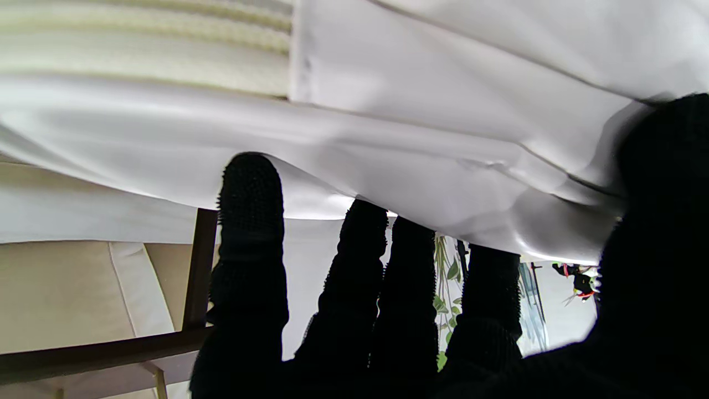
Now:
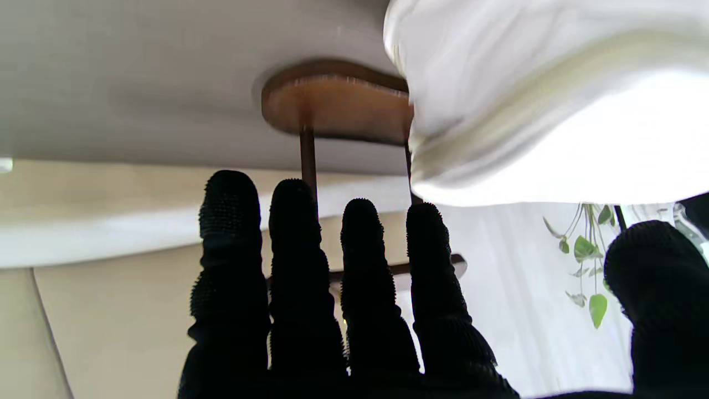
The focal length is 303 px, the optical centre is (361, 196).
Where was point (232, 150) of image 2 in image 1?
out of view
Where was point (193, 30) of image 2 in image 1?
out of view
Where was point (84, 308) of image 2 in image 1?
out of view
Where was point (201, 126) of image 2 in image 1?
out of view
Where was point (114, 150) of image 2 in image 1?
out of view
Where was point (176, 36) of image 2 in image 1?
out of view
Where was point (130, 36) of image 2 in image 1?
out of view
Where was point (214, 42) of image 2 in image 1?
out of view
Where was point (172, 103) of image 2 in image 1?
out of view
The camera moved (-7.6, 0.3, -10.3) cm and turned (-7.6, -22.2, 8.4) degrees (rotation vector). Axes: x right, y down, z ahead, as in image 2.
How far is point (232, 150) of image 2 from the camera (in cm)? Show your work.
In image 1: out of view, so can't triangulate
Depth by eye: about 37.3 cm
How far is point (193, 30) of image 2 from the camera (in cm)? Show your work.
In image 1: out of view, so can't triangulate
Depth by eye: about 17.7 cm
